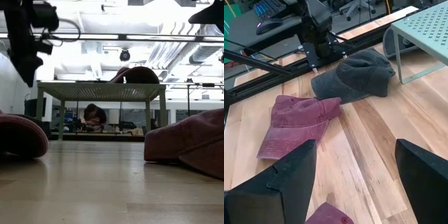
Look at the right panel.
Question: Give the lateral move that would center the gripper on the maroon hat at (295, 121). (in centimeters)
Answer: From here, 10.7 centimeters to the left.

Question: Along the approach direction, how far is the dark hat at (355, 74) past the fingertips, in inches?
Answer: I'd say 15.7 inches.

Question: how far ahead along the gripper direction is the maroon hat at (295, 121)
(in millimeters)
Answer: Roughly 306 millimeters.

